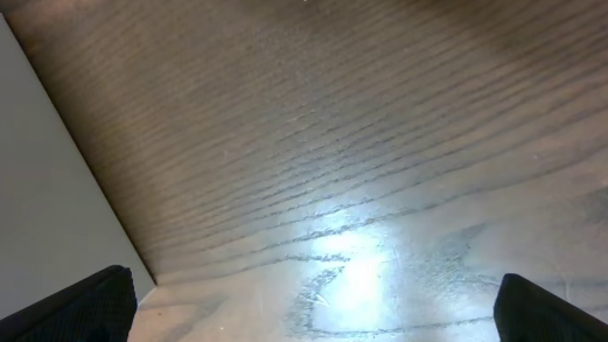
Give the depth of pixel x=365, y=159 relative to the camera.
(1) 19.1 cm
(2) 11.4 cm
1
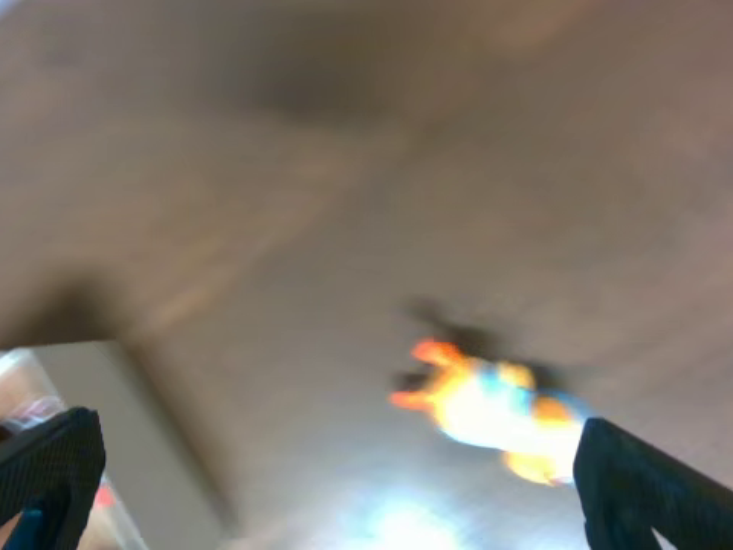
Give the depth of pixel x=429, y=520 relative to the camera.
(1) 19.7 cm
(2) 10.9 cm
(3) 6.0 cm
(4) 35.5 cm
4
